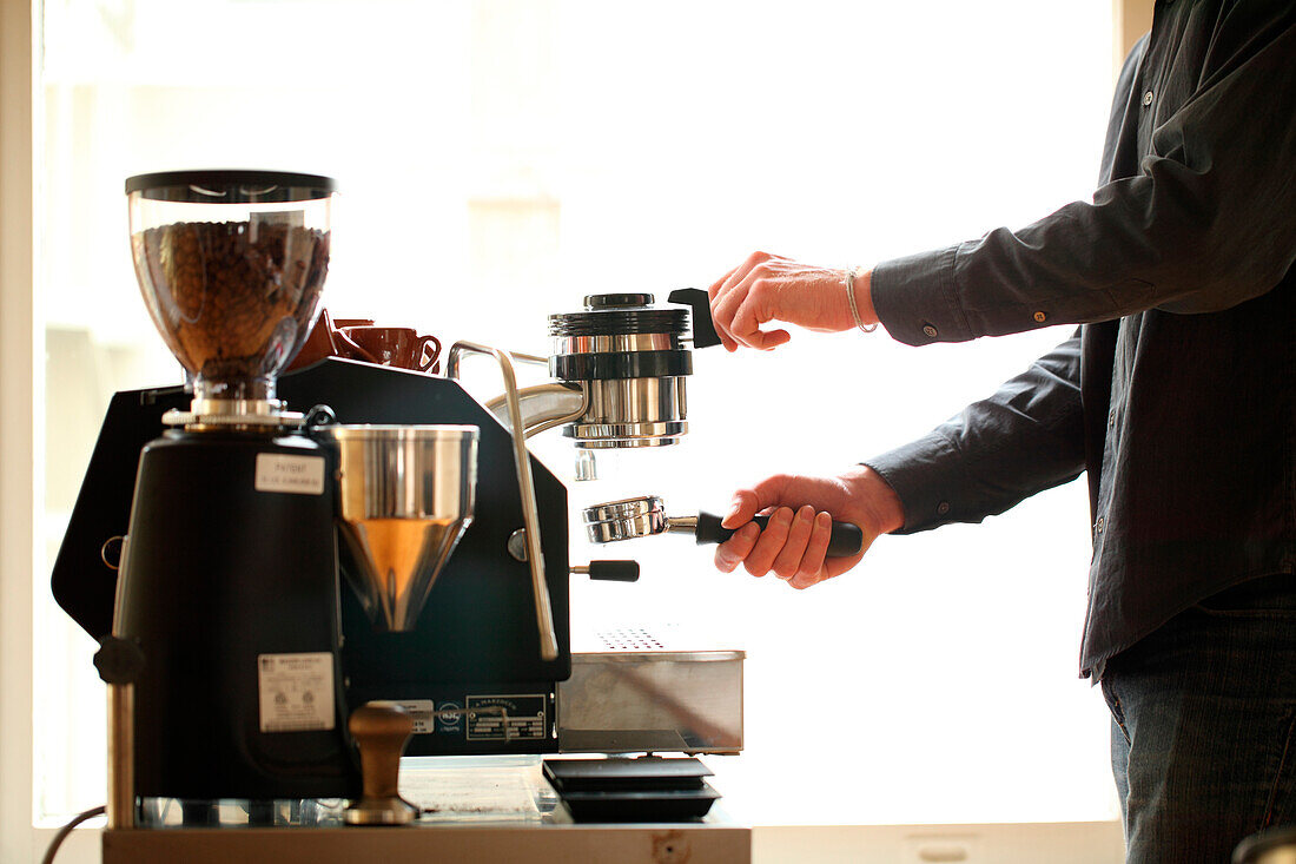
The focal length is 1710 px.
**Question:** width check, the stainless steel funnel @ (x=402, y=508) vs 0.07 meters: is it wider
Yes or no?
**Answer:** yes

**Question:** Tell me the distance between the coffee grinder @ (x=263, y=503) and the stainless steel funnel @ (x=402, y=508). Give it in m. Number only.
**Answer:** 0.10

**Question:** How long do you think the stainless steel funnel @ (x=402, y=508) is (m)? Number only.
**Answer:** 0.15

**Question:** What's your best estimate of how long the coffee grinder @ (x=263, y=503) is (m)? Number only.
**Answer:** 0.45

